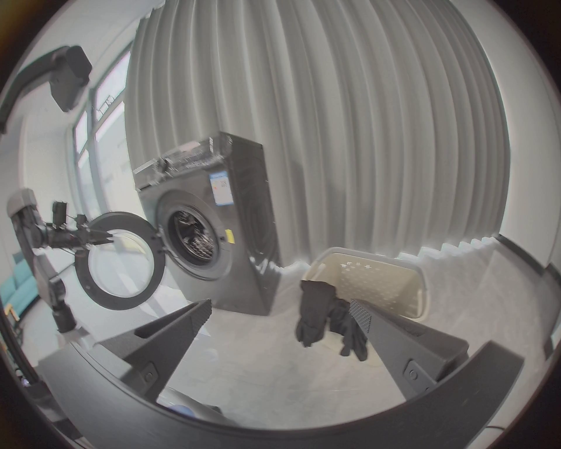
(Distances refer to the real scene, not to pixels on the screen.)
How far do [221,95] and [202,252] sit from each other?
0.951 meters

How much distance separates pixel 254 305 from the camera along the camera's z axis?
2.242 feet

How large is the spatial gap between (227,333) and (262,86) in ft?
4.329

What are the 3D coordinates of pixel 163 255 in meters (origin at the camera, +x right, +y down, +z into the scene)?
(-0.599, 0.157, 0.645)

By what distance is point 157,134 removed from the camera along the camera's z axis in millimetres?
812

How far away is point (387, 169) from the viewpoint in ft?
2.454

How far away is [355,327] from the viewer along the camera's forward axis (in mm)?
318

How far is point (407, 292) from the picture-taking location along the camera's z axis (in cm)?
43.1

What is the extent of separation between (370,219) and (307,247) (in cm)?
44.6

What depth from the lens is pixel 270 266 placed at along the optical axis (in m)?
0.793

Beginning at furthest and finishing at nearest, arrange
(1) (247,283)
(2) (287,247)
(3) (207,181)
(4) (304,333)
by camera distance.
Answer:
1. (2) (287,247)
2. (1) (247,283)
3. (3) (207,181)
4. (4) (304,333)

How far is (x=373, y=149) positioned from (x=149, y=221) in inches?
49.42

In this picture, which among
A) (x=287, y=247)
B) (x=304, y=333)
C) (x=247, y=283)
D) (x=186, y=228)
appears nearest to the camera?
(x=304, y=333)

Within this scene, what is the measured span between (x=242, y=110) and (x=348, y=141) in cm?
64.0

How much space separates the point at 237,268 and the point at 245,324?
0.340m

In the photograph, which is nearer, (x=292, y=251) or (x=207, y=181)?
(x=207, y=181)

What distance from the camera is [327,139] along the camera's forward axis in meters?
0.765

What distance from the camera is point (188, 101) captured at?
754 millimetres

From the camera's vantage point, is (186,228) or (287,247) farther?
(287,247)

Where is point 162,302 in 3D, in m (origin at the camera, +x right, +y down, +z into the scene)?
(-0.827, 0.548, 0.815)

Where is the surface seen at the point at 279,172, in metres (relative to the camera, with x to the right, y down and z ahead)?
(-0.008, -0.302, 0.856)

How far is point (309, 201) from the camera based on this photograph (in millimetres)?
866

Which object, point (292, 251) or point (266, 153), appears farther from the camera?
point (292, 251)
